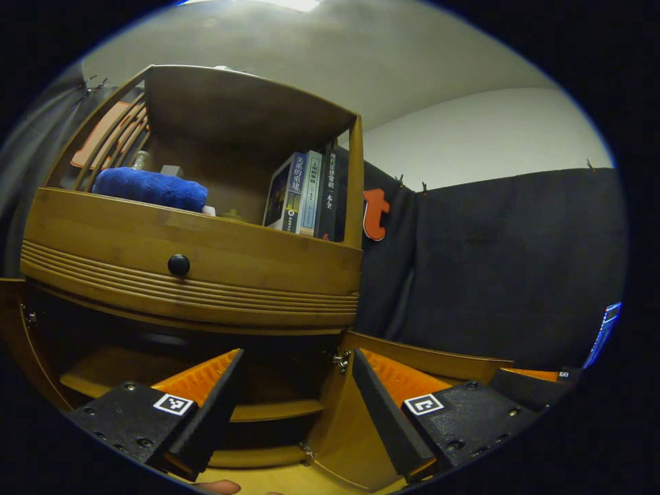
Input: Depth of the rolled blue towel from the viewer? Measure in metres.
Output: It's 0.205 m away.
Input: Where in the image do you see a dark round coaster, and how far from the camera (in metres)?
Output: I can't spot any dark round coaster.
Input: distance the shoe cabinet located at column 192, row 267 and the spot at pixel column 205, row 383
Measure in metres.
Output: My estimate is 0.170 m.
Input: Where in the image do you see any inner shelves, and how far from the camera (in metres)?
Output: column 275, row 410, 0.299 m
